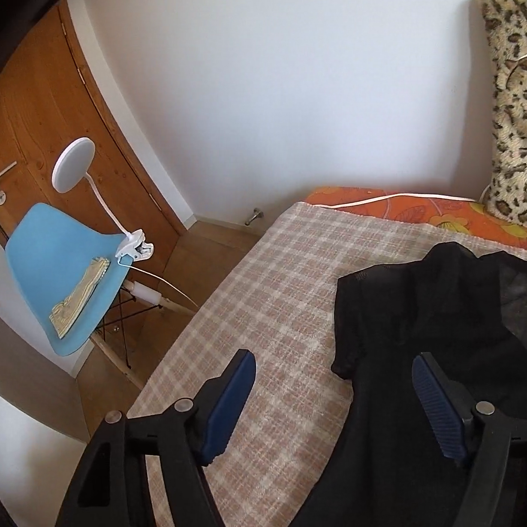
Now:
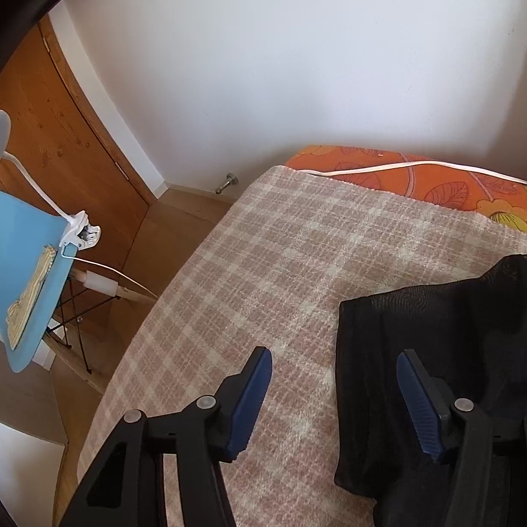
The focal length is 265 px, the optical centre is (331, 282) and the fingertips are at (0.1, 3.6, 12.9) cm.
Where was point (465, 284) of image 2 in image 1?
[411, 264]
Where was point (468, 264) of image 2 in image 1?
[416, 253]
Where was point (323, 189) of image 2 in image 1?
[330, 217]
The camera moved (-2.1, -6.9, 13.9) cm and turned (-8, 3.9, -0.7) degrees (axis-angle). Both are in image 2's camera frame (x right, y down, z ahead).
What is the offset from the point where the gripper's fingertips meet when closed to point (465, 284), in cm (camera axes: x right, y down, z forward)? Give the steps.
In image 1: (411, 264)
Lens distortion: too large to triangulate
Estimated depth ≈ 17.9 cm
Right of the camera ≈ 10.0 cm
Down from the camera ≈ 0.2 cm
Offset = (right, down, depth) − fingertips = (10.0, 0.2, 17.9) − (0.1, 3.6, 12.9) = (9.9, -3.4, 5.0) cm
If I closed now, would that point be between the fingertips? no
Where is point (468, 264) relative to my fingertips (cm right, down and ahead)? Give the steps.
In image 1: (416, 253)
Lens distortion: too large to triangulate
Estimated depth ≈ 19.5 cm
Right of the camera ≈ 11.2 cm
Down from the camera ≈ -1.5 cm
Offset = (right, down, depth) − fingertips = (11.2, -1.5, 19.5) − (0.1, 3.6, 12.9) = (11.1, -5.1, 6.6) cm
If I closed now, would that point be between the fingertips? no
